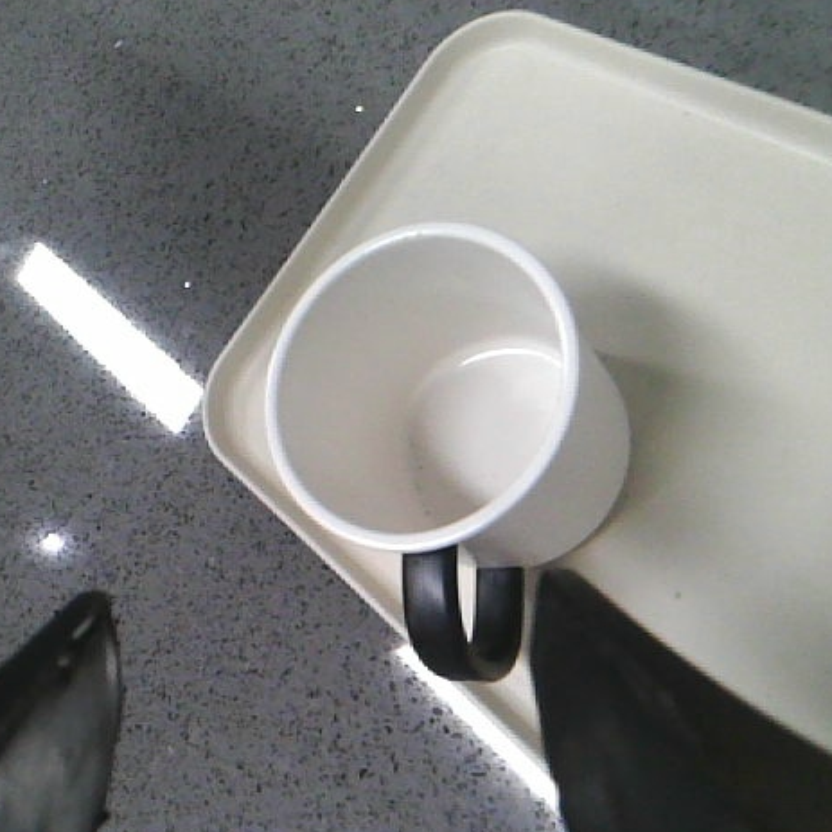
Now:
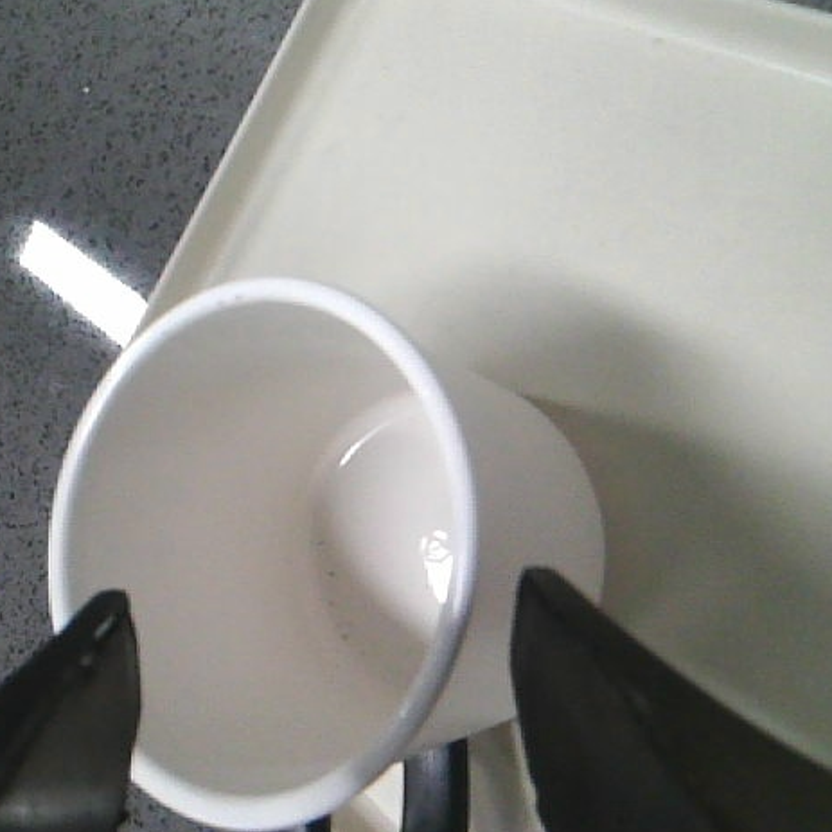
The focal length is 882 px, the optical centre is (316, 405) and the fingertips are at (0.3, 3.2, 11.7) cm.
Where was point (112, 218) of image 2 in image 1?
[246, 205]
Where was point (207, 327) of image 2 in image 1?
[389, 256]
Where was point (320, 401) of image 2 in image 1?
[432, 335]
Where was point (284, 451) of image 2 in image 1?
[401, 369]
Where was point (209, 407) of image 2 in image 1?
[369, 319]
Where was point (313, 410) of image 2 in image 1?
[426, 341]
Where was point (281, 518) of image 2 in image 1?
[391, 419]
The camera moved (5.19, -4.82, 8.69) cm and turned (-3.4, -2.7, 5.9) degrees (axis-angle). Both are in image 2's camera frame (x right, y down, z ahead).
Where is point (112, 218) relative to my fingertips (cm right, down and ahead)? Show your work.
In image 1: (246, 205)
Lens distortion: small
Without the rotation = (246, 205) rotated by (3.4, 2.7, -5.9) degrees = (264, 156)
Shift in x = 264 - 112 = 152 px
Pixels from centre = 264 - 316 = -52 px
Depth = (focal length * move right - pixels from centre * move ahead) / shift = (882 * 5.19 - (-52) * 8.69) / 152 = (4577.58 - (-451.88)) / 152 = 5029.46 / 152 = 33.1 cm
Right of the camera = (x - centre x) * depth / focal length = (112 - 316) * 33.1 / 882 = -7.7 cm
Down from the camera = (y - centre y) * depth / focal length = (218 - 405) * 33.1 / 882 = -7.0 cm
From the fingertips = (right, down, depth) - fingertips = (-7.7, -7.0, 33.1) - (0.3, 3.2, 11.7) = (-8.0, -10.2, 21.4) cm
Between the fingers? no
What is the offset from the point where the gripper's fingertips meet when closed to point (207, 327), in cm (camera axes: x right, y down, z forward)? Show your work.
In image 1: (389, 256)
Lens distortion: small
Without the rotation = (389, 256) rotated by (3.4, 2.7, -5.9) degrees = (413, 192)
Shift in x = 413 - 207 = 206 px
Pixels from centre = 413 - 316 = 97 px
Depth = (focal length * move right - pixels from centre * move ahead) / shift = (882 * 5.19 - 97 * 8.69) / 206 = (4577.58 - 842.93) / 206 = 3734.65 / 206 = 18.1 cm
Right of the camera = (x - centre x) * depth / focal length = (207 - 316) * 18.1 / 882 = -2.2 cm
Down from the camera = (y - centre y) * depth / focal length = (327 - 405) * 18.1 / 882 = -1.6 cm
From the fingertips = (right, down, depth) - fingertips = (-2.2, -1.6, 18.1) - (0.3, 3.2, 11.7) = (-2.5, -4.8, 6.4) cm
Between the fingers? no
